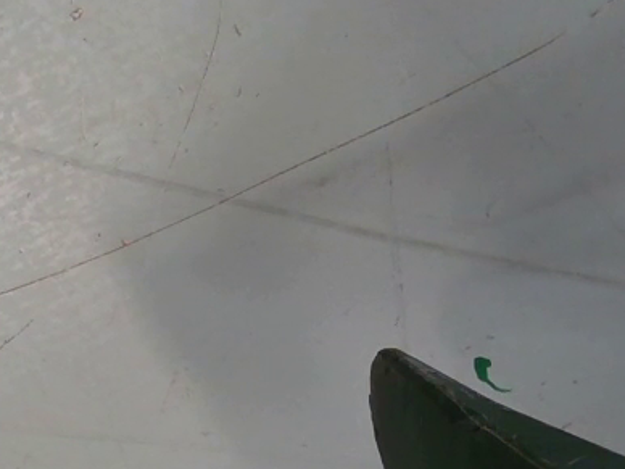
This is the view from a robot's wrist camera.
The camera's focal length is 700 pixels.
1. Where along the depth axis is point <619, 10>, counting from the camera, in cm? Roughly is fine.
Looks like 16cm.
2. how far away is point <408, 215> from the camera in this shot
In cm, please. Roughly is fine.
It's 17cm away.
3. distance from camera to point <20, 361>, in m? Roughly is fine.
Close to 0.19m.
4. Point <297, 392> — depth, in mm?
The depth is 187mm.
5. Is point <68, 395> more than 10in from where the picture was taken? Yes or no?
No.
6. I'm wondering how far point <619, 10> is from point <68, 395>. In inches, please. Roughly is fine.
It's about 6in.
